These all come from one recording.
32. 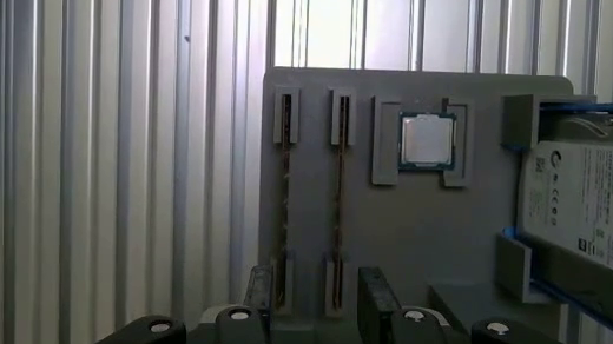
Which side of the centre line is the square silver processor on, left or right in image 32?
right
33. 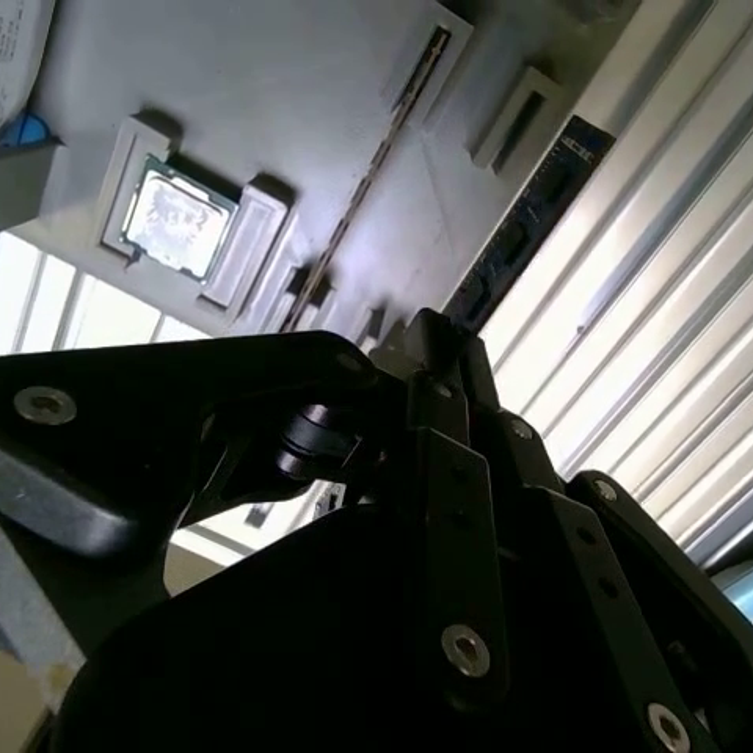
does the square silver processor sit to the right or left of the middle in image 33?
left
